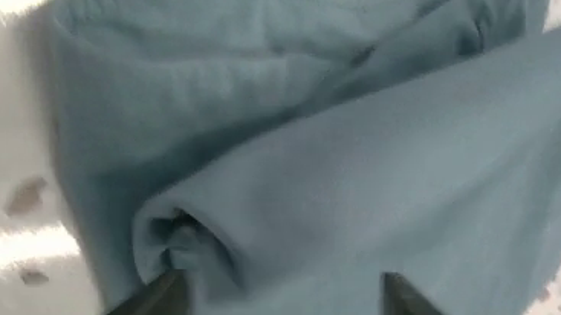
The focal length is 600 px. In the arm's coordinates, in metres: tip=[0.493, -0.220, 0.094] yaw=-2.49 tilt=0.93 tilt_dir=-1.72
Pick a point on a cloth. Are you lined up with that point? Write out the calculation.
Cloth: pixel (291, 124)
Where the gripper would land if lowered vertically: (149, 221)
Error right in the image: about 0.051 m
Error up in the image: about 0.028 m
Image right, in the arm's axes = (cos(yaw), sin(yaw)) = (cos(-2.49), sin(-2.49)) = (-0.795, -0.606)
Image up, in the arm's axes = (-sin(yaw), cos(yaw)) = (0.606, -0.795)
Move = error right * image right + error up * image up = 0.051 * (-0.795, -0.606) + 0.028 * (0.606, -0.795) = (-0.024, -0.053) m
Target = tip + move = (0.493, -0.220) + (-0.024, -0.053) = (0.469, -0.273) m
Length of the move = sqrt((-0.024)^2 + (-0.053)^2) = 0.058 m
Lined up (within 0.02 m)? 0.058 >= 0.02, so no
